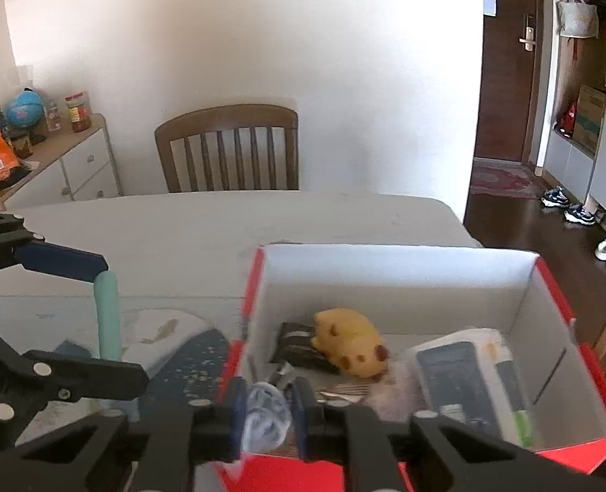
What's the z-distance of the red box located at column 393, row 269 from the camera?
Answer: Its depth is about 374 mm.
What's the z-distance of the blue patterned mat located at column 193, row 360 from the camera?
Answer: Its depth is about 391 mm.
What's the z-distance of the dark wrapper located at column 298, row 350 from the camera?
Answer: Its depth is about 368 mm.
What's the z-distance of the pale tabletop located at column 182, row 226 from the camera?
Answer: Its depth is about 628 mm.
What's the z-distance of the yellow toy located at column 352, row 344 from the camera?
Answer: Its depth is about 315 mm.
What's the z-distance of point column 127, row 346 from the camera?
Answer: Its depth is about 409 mm.
